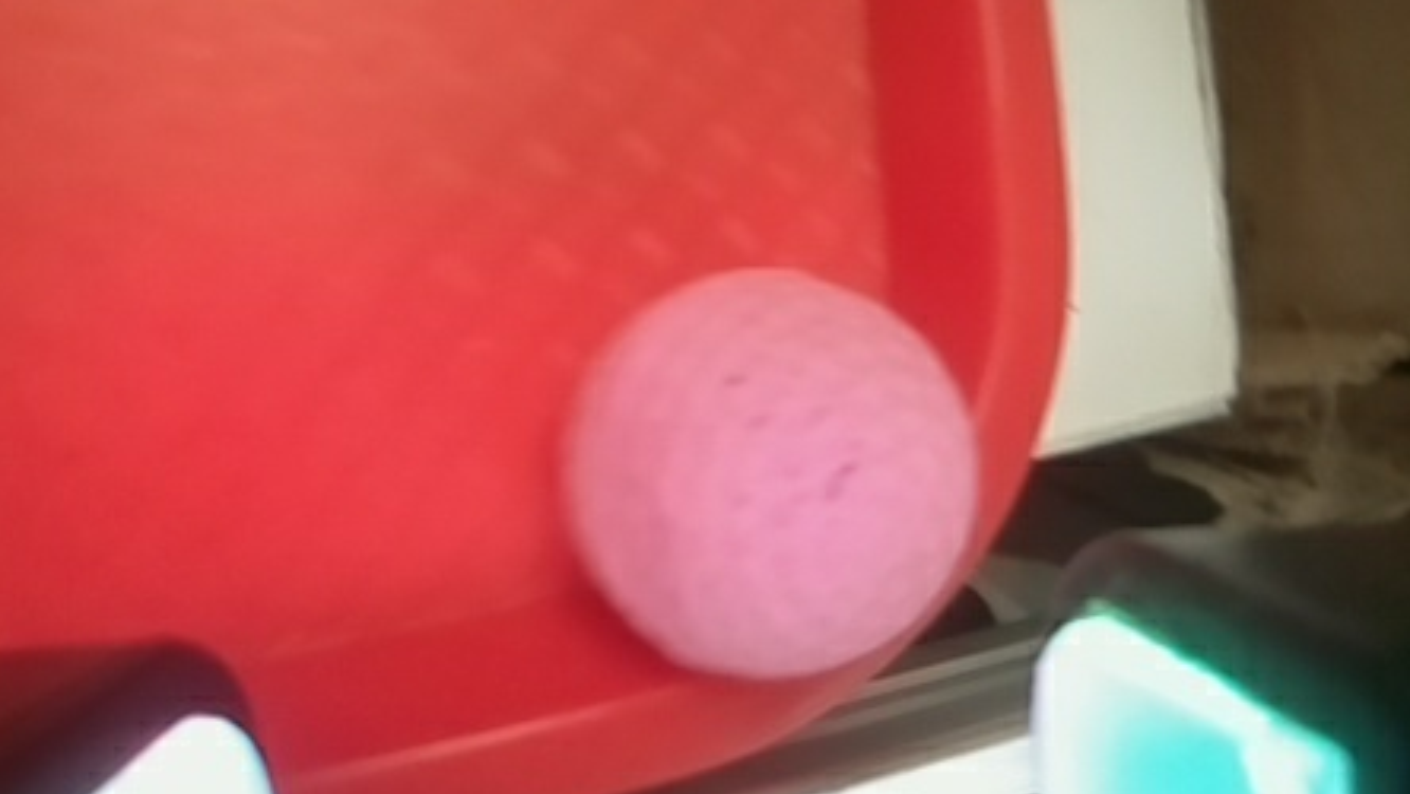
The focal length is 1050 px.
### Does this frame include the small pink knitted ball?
yes

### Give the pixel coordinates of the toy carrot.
not found

